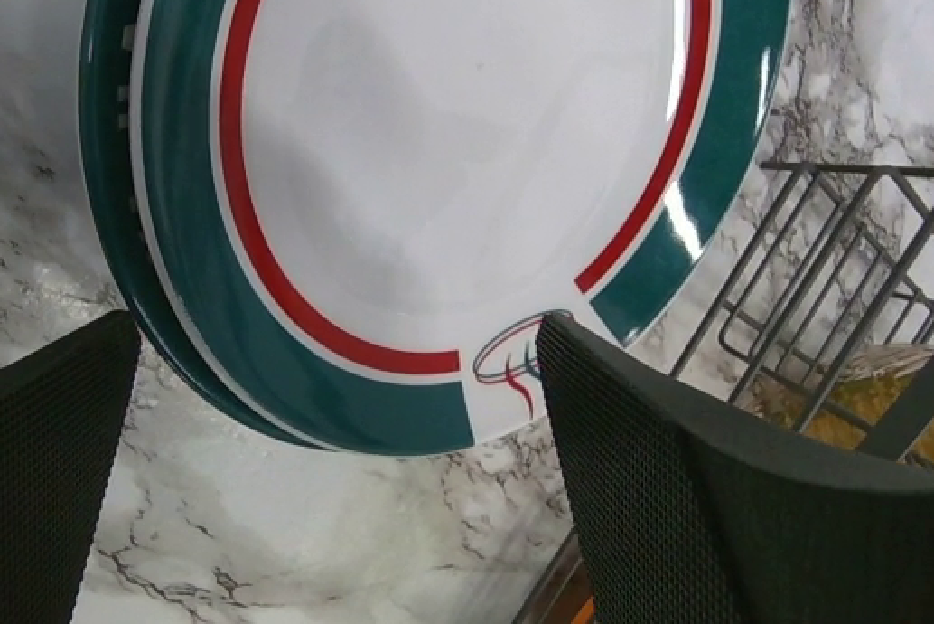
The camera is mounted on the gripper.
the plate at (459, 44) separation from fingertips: 0.080 m.
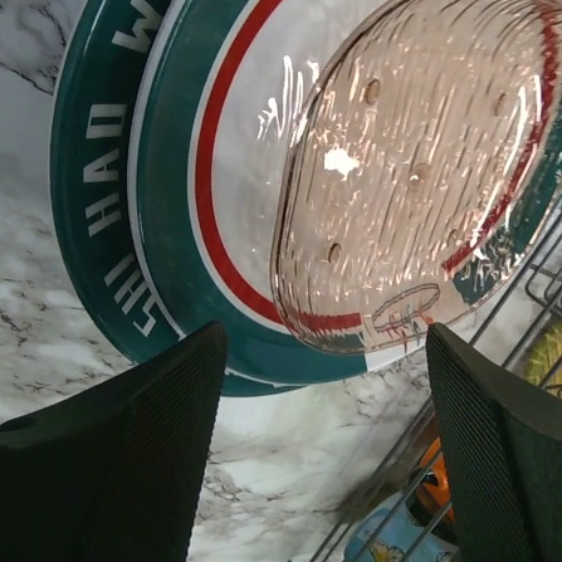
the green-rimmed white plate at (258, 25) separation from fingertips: 0.087 m.
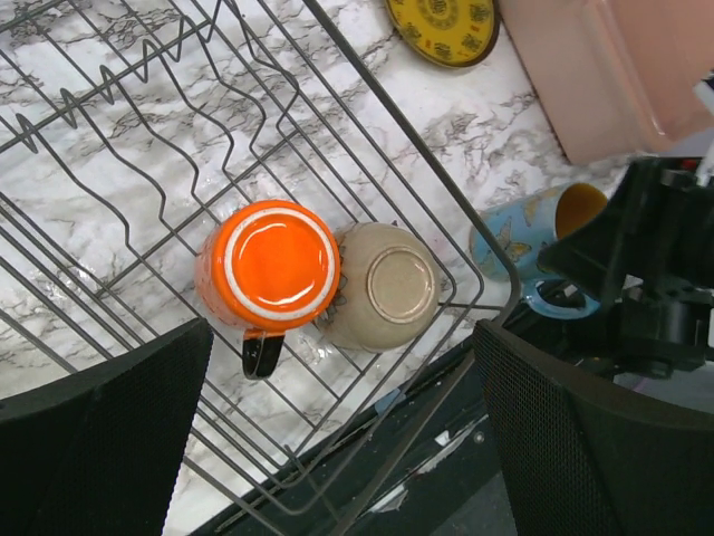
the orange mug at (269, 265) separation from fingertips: 0.130 m.
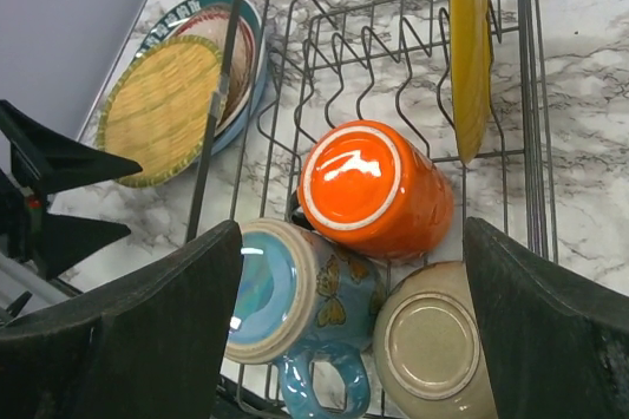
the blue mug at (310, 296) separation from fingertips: 0.119 m.
